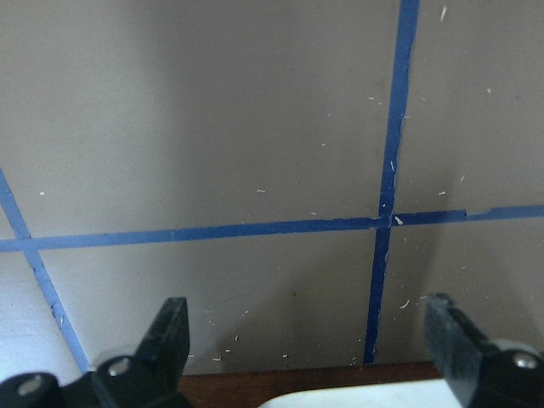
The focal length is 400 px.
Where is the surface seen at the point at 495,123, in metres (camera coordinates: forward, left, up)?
(0.233, -0.127, 0.047)

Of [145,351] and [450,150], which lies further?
[450,150]

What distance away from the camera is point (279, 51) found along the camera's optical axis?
0.683ft

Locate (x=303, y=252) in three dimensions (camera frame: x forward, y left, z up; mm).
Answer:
(276, -17, -35)

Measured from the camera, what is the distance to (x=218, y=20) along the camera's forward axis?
0.200 m

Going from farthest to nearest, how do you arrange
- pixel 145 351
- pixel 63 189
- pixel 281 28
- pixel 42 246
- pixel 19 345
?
pixel 19 345, pixel 42 246, pixel 63 189, pixel 281 28, pixel 145 351

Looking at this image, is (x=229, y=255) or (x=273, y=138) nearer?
(x=273, y=138)

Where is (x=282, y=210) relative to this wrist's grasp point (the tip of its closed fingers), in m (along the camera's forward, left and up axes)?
(0.098, 0.009, 0.034)

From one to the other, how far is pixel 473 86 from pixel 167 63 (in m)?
0.168

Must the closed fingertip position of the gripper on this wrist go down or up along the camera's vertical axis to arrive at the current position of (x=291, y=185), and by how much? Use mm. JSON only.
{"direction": "up", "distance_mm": 49}

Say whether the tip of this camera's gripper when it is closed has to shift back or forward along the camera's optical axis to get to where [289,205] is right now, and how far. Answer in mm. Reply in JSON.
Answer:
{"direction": "forward", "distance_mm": 97}

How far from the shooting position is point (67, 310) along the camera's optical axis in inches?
11.62

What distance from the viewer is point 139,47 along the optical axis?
204mm

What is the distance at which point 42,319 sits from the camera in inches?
11.74

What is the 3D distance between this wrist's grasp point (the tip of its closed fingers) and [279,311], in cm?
15.1

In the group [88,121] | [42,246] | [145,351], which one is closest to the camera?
[145,351]

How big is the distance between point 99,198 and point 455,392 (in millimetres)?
218

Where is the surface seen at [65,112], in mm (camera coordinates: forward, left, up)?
(220, 118, 50)

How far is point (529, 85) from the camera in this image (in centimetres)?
22.2

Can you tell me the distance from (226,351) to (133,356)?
0.234m

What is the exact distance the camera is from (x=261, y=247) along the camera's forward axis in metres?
0.272

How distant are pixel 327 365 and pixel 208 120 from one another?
0.761 ft

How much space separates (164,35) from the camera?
0.662 feet

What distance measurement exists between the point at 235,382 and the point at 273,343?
0.054 metres

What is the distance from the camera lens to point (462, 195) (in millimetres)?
257

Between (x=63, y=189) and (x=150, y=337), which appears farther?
(x=63, y=189)

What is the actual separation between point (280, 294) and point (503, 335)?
7.55 inches
